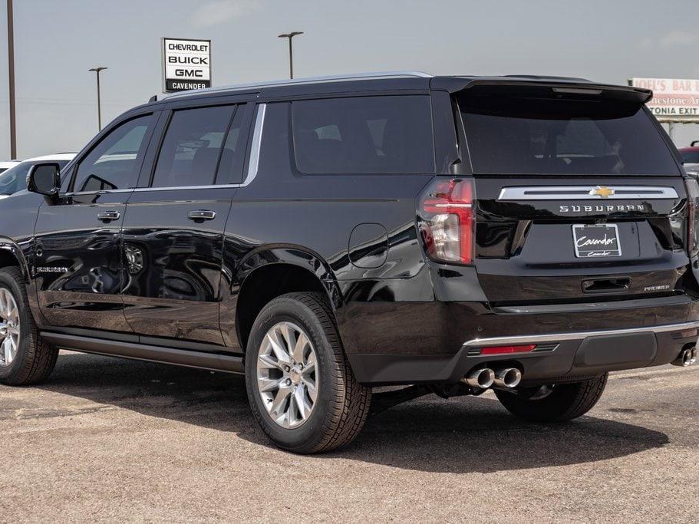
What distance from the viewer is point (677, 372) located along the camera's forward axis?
8.90 m

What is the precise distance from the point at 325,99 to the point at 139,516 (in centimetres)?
247

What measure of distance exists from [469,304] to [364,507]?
102cm

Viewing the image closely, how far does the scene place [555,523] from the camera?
4.70 metres

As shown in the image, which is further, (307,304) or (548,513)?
(307,304)

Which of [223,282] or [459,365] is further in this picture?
[223,282]

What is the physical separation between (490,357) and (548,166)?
0.98m

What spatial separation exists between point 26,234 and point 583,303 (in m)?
4.11

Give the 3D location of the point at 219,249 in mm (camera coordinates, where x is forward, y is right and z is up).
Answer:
(6349, -705, 66)

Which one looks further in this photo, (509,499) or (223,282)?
(223,282)

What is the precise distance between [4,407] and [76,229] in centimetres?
120

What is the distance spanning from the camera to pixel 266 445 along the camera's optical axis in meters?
6.23

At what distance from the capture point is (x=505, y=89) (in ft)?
18.3

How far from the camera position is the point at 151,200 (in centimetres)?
690

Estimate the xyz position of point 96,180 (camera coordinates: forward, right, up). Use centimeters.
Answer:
(754, -163, 52)

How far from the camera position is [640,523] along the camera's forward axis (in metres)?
4.71

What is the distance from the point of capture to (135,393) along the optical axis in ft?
26.2

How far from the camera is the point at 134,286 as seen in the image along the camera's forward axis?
22.9 ft

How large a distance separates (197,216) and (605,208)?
7.35 feet

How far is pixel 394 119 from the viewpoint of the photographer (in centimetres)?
576

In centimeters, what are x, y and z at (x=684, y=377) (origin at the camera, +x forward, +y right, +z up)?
(864, 245, -84)
